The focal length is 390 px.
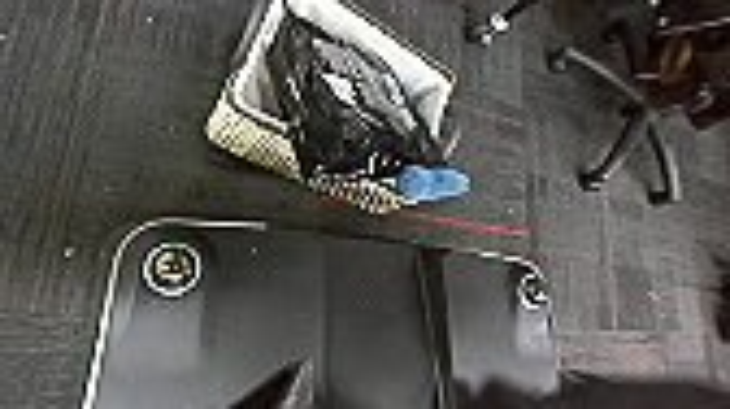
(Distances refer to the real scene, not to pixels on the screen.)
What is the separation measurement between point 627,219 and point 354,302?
1219 millimetres

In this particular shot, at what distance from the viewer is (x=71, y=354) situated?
1.879 feet

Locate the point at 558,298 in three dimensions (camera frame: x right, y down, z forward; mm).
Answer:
(559, 233, 1094)

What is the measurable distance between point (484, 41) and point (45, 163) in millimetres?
1044

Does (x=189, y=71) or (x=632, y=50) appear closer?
(x=189, y=71)

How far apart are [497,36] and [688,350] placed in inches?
50.23

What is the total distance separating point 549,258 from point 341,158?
81.4cm

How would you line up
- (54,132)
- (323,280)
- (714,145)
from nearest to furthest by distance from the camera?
(323,280), (54,132), (714,145)

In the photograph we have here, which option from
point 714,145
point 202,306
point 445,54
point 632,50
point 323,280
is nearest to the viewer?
point 202,306

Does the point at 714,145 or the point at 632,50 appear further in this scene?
the point at 714,145

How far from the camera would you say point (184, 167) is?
2.265ft

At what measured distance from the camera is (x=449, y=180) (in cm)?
66.8

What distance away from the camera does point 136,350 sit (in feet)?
1.240

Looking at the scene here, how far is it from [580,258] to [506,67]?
616mm

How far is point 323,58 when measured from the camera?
58.3 cm

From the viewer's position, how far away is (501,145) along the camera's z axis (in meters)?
1.094

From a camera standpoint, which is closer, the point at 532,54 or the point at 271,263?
the point at 271,263

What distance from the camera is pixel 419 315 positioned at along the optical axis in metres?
0.579

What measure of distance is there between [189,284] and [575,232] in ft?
3.731

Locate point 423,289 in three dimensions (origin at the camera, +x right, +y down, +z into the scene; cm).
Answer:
(9.7, 11.3, 59.5)

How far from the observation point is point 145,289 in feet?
1.286

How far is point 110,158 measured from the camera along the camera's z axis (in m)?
0.637

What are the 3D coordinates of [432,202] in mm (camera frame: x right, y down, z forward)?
(175, -32, 944)
